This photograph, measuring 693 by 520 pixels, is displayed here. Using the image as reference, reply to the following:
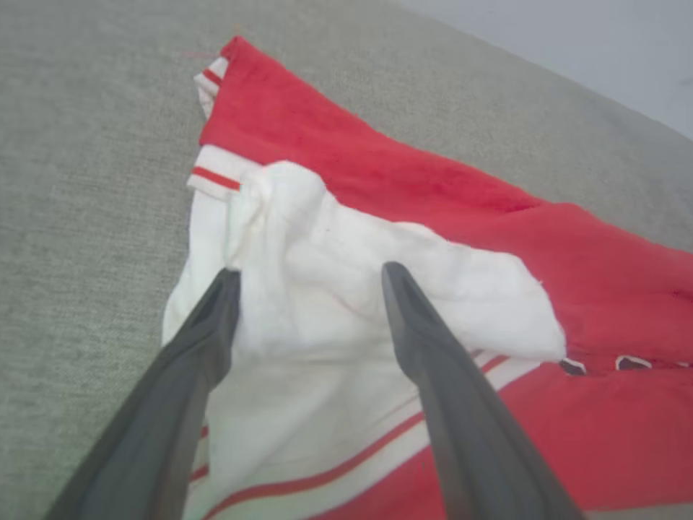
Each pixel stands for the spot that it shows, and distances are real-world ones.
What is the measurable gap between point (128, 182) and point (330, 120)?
93mm

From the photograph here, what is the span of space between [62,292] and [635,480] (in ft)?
0.833

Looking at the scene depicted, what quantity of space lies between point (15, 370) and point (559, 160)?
32.9cm

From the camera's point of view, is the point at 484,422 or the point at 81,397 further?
the point at 81,397

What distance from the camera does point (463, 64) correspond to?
11.55 inches

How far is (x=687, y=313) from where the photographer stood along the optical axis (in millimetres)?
224

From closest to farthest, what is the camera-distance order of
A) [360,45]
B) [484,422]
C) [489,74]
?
[484,422], [360,45], [489,74]

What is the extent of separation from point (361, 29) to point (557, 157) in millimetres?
177

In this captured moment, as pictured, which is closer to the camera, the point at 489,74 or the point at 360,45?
the point at 360,45

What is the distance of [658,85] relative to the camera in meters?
0.637

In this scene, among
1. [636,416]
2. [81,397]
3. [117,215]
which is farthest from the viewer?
[636,416]

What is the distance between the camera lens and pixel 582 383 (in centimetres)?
17.7

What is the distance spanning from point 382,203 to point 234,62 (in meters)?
0.091

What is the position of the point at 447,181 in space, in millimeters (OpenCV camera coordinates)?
(53, -41, 187)

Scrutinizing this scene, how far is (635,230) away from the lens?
26.2cm

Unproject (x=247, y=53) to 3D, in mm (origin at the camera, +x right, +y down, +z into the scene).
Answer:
(-44, -91, 149)

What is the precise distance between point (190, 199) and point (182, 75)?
7.7cm

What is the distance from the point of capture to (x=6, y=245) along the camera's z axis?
11.2 cm

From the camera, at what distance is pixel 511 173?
0.772 feet

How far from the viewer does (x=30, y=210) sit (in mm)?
119

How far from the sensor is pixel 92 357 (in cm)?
11.1

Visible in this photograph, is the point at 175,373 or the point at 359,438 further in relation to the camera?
the point at 359,438

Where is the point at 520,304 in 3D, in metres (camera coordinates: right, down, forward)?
(0.065, 0.016, 0.135)
